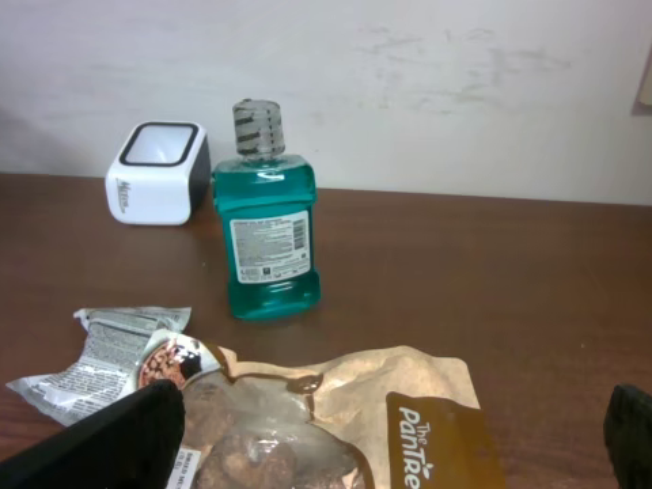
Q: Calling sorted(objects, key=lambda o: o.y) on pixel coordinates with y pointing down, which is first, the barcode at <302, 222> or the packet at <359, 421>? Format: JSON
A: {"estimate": "the barcode"}
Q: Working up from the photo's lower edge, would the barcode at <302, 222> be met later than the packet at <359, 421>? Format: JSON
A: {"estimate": "yes"}
